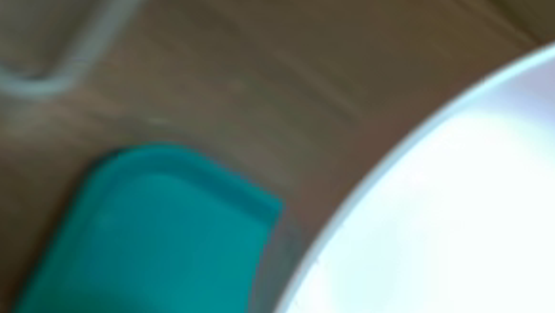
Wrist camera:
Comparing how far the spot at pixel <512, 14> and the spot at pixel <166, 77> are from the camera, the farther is the spot at pixel <512, 14>.
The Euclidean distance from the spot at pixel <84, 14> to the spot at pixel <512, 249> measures 12 in.
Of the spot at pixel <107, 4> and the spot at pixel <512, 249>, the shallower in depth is the spot at pixel <512, 249>.
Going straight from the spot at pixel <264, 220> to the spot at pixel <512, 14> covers 11 in.
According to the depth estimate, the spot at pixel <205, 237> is 14 in from the camera.
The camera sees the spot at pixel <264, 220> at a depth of 15 in.
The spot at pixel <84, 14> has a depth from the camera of 14 in.
